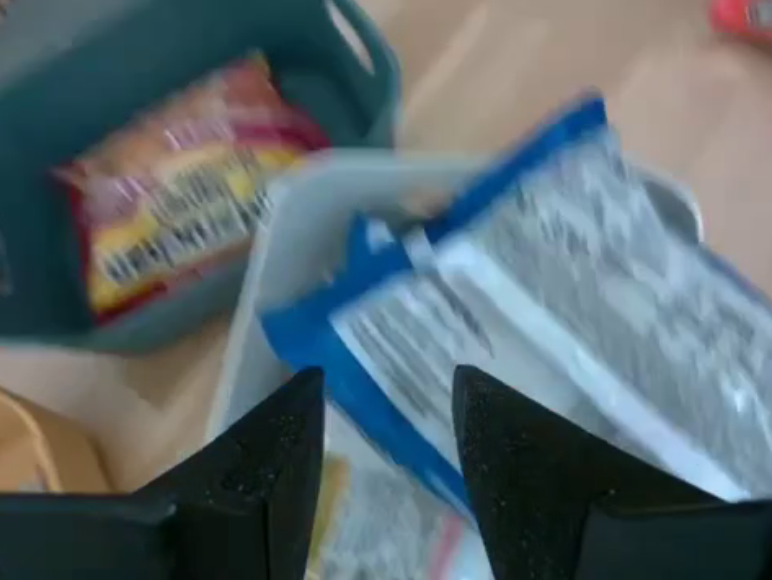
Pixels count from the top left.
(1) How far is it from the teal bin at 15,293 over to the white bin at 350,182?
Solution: Looks like 16 centimeters.
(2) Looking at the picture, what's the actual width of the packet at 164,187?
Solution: It's about 13 centimeters across.
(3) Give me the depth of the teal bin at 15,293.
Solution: Maybe 24 centimeters.
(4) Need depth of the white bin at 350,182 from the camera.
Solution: 19 centimeters.
